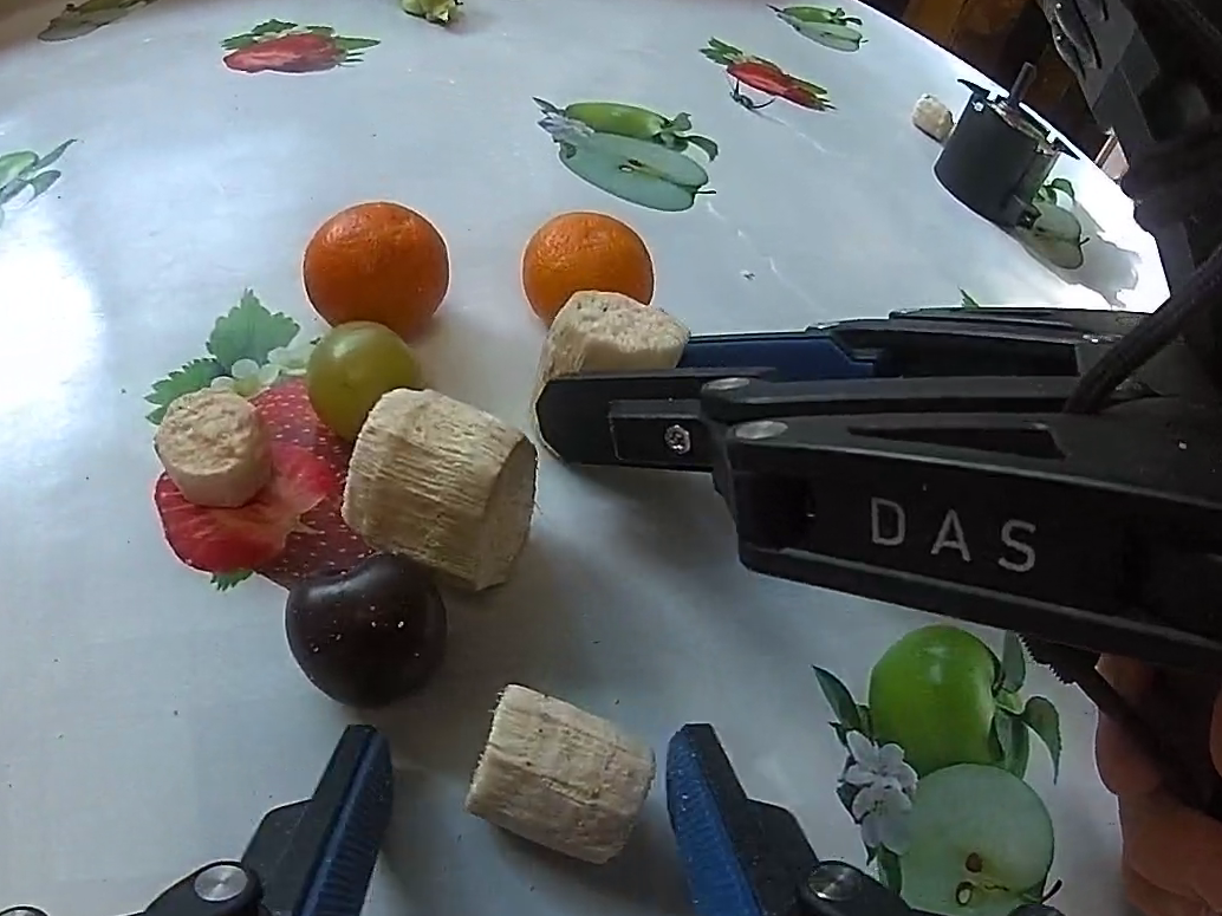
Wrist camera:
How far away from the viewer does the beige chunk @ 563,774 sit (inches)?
4.3 inches
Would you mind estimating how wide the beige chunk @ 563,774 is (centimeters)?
2.7 centimeters
